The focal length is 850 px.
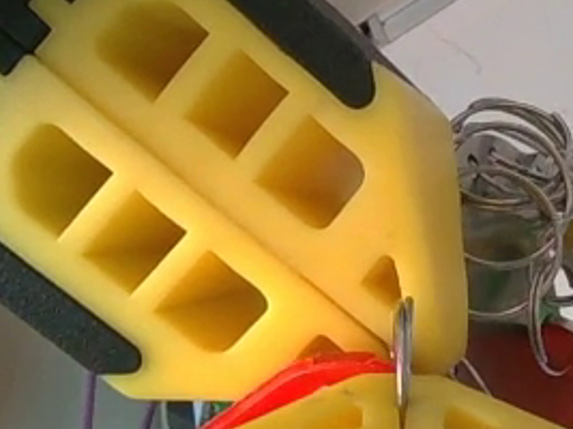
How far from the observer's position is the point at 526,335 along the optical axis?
123 millimetres

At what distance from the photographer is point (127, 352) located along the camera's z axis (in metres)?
0.103

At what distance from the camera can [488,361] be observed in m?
0.118

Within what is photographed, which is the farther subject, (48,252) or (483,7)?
(483,7)

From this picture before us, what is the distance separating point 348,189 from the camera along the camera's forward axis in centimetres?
10.5

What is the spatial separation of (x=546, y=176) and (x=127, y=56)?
6.3 cm

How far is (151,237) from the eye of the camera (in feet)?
0.352

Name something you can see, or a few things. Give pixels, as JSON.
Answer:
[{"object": "keyring", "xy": [511, 164]}]

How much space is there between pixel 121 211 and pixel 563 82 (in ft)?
1.604

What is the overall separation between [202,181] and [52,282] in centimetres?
2.1

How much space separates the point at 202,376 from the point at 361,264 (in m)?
0.023

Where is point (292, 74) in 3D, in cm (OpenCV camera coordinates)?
(0.1, -1.6, 9.5)

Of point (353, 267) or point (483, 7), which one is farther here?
point (483, 7)

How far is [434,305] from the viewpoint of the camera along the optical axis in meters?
0.099

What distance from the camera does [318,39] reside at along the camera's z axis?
0.307ft

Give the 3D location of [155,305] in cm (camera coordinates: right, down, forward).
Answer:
(-1.5, 1.0, 10.2)

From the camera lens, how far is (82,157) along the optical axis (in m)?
0.107
